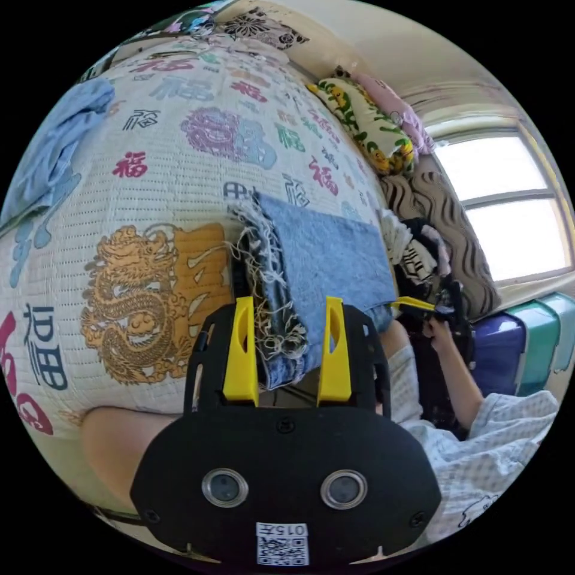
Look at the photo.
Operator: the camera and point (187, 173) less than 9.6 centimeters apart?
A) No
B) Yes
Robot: A)
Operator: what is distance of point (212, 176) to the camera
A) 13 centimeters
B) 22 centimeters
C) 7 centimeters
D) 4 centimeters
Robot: B)
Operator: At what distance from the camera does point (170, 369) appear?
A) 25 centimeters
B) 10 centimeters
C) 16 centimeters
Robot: C)
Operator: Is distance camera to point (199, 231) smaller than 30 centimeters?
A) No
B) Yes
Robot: B)
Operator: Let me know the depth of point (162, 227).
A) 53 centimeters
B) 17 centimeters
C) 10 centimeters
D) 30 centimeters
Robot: B)
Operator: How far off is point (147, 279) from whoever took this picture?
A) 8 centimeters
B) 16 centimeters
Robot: B)
